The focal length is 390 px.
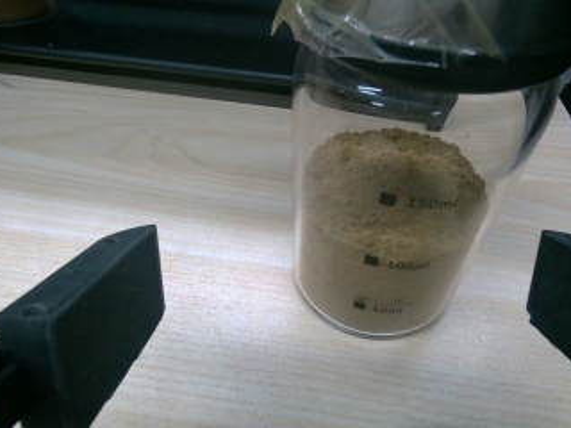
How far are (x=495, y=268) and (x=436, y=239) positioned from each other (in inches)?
3.20

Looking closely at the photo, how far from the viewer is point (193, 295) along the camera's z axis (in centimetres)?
16.2

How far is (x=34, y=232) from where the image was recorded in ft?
0.61

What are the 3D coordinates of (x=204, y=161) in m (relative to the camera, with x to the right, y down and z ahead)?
(-0.046, -0.030, 0.224)

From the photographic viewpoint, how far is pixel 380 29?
0.08m

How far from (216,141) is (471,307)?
0.17 metres

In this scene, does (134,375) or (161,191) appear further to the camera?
(161,191)

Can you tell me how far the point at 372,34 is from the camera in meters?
0.08

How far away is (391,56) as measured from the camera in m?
0.08

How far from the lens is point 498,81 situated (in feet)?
0.27

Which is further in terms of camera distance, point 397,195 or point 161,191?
point 161,191

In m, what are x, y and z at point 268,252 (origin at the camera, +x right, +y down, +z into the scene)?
(-0.007, 0.018, 0.178)

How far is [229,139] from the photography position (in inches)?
9.43

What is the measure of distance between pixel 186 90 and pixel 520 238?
233 millimetres

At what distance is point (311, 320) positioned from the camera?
154mm

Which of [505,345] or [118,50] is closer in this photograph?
[505,345]

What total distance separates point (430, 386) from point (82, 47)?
0.30 meters

